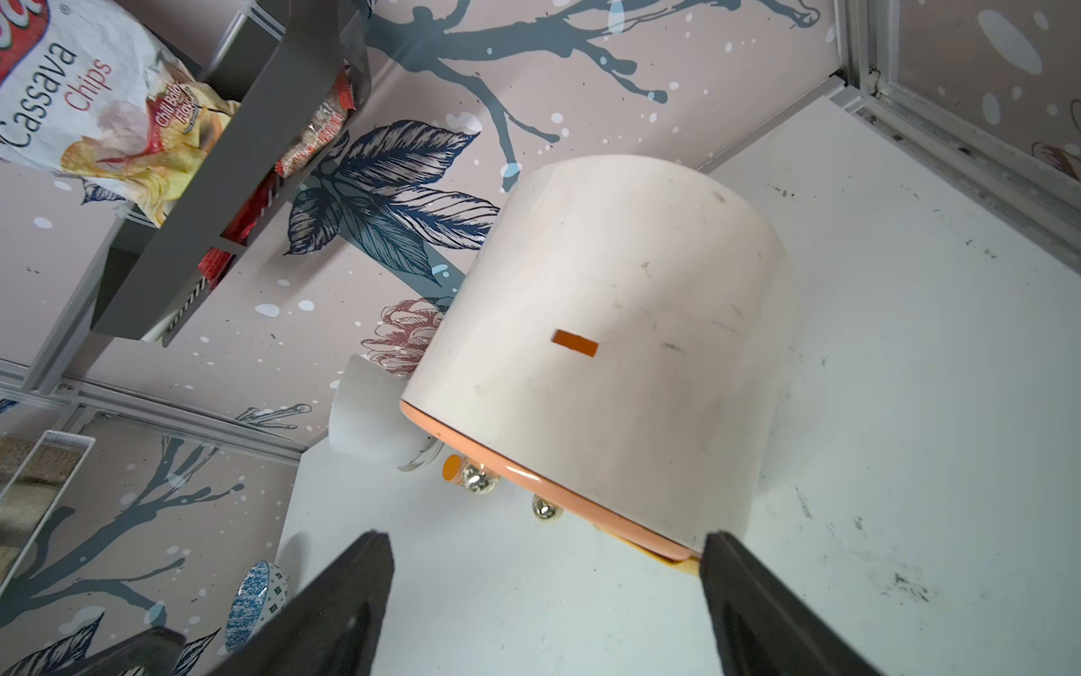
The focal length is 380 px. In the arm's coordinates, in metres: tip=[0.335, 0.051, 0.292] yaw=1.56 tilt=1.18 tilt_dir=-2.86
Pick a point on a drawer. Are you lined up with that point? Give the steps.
Drawer: pixel (615, 263)
Spot straight below the gripper: (762, 602)
Error right in the picture ≈ 0.012 m (measured parallel to the ground, though from here the point appears left of the landing spot)
Error up in the picture ≈ 0.123 m
Picture right, in the arm's axes = (cos(yaw), sin(yaw)) = (cos(1.56), sin(1.56)) = (0.011, 1.000)
Picture up, in the arm's axes = (-sin(yaw), cos(yaw)) = (-1.000, 0.011)
Move = error right · picture right + error up · picture up = 0.012 · (0.011, 1.000) + 0.123 · (-1.000, 0.011) = (-0.123, 0.013) m
Goal = tip + move = (0.335, 0.051) + (-0.123, 0.013) = (0.212, 0.064) m
Distance to move = √((-0.123)² + 0.013²) = 0.124 m
Lined up (within 0.02 m)? 0.124 ≥ 0.02, so no
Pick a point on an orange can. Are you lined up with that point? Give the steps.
Orange can: pixel (450, 467)
Spot straight below the gripper: (762, 602)
Error right in the picture ≈ -0.330 m
Error up in the picture ≈ 0.142 m
Picture right, in the arm's axes = (cos(yaw), sin(yaw)) = (cos(1.56), sin(1.56)) = (0.011, 1.000)
Picture up, in the arm's axes = (-sin(yaw), cos(yaw)) = (-1.000, 0.011)
Move = error right · picture right + error up · picture up = -0.330 · (0.011, 1.000) + 0.142 · (-1.000, 0.011) = (-0.146, -0.328) m
Goal = tip + move = (0.335, 0.051) + (-0.146, -0.328) = (0.189, -0.277) m
Distance to move = √((-0.146)² + (-0.328)²) = 0.359 m
Lined up (within 0.02 m)? 0.359 ≥ 0.02, so no
